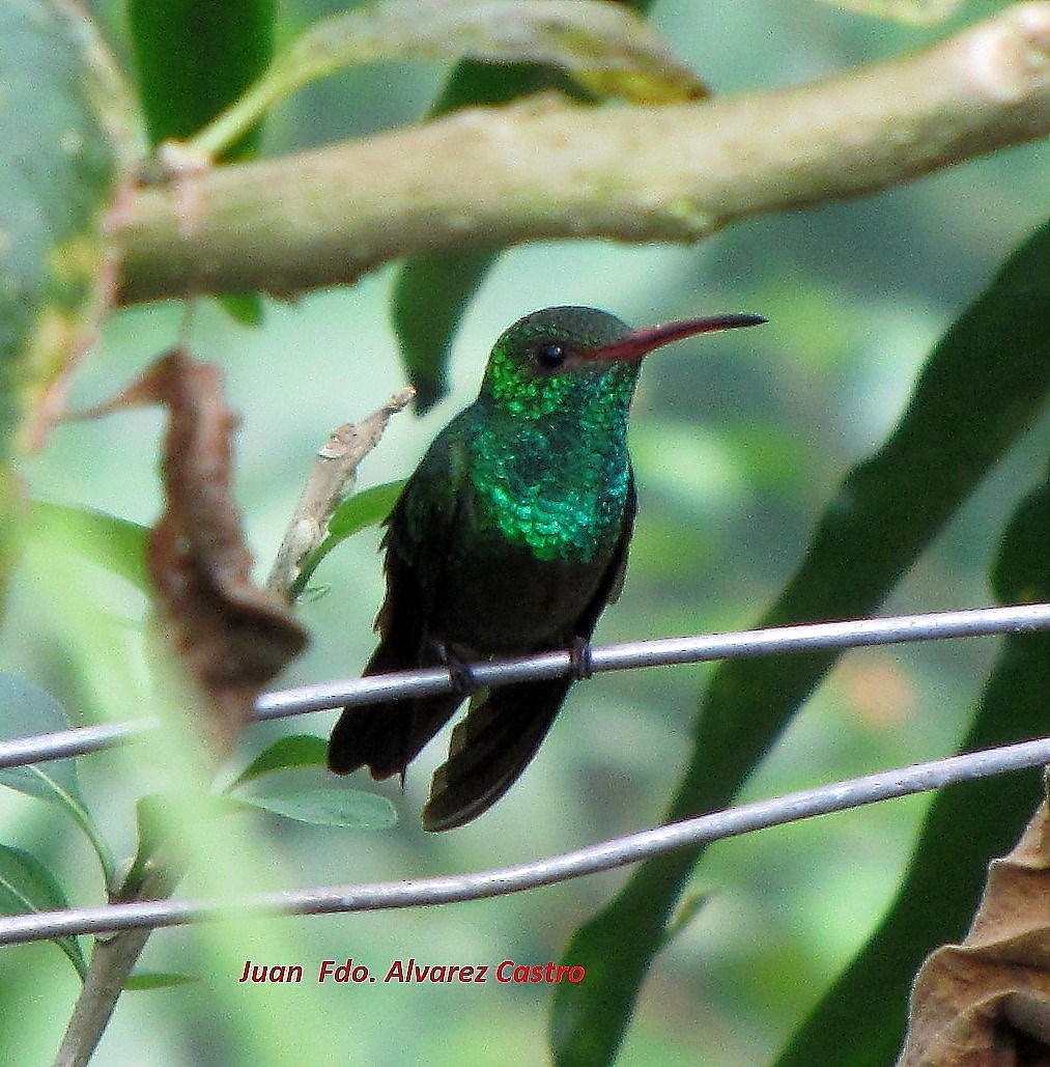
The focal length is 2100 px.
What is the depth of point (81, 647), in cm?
14.4
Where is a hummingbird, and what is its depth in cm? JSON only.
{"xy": [507, 551], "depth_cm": 34.4}
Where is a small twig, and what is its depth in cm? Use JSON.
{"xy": [328, 489], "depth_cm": 28.4}
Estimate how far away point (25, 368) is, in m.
0.159
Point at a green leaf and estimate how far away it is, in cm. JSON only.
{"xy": [458, 268], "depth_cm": 29.7}
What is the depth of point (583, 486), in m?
0.345
